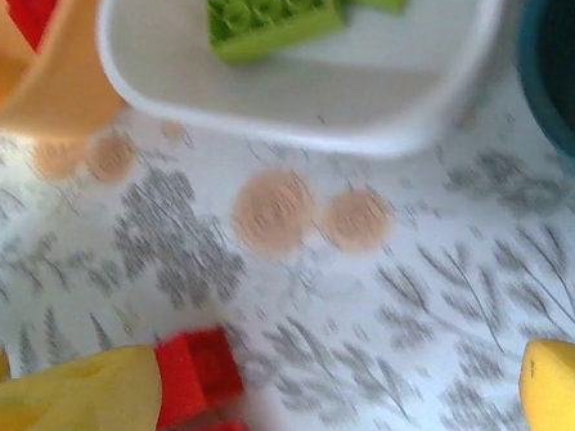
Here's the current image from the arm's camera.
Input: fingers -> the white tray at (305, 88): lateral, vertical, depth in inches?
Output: 0.5 inches left, 0.3 inches up, 6.7 inches forward
